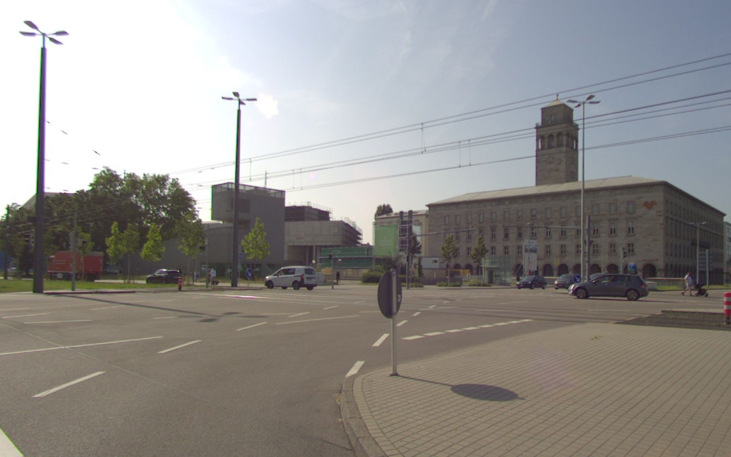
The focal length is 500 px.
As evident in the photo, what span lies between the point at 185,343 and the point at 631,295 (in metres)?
24.0

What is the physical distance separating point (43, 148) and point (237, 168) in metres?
12.9

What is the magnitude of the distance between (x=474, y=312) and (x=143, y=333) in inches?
405

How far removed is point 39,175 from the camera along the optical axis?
29.5 meters

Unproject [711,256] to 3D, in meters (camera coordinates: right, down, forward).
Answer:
(49.47, 3.87, 69.00)

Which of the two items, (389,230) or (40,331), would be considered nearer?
(40,331)

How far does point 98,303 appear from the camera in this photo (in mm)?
20348

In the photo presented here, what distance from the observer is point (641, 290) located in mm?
25992

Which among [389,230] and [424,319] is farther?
[389,230]

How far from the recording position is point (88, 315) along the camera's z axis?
15722 millimetres

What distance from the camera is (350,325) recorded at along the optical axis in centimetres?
1275

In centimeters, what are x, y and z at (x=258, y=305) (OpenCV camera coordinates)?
(-415, 293, 1987)

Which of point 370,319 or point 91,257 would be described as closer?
point 370,319

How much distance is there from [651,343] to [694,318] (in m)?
8.63

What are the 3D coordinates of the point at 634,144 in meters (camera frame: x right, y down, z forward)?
(8.84, -2.69, 16.17)

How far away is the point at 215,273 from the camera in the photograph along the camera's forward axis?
165ft

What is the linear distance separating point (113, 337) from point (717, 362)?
11112 millimetres

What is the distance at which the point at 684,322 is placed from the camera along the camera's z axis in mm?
13514

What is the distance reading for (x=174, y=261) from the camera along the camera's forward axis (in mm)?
81486

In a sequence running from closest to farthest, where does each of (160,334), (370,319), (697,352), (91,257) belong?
(697,352)
(160,334)
(370,319)
(91,257)

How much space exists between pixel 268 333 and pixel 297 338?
1130mm

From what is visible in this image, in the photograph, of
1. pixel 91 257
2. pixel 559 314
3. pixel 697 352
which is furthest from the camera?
pixel 91 257

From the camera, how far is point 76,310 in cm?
1743
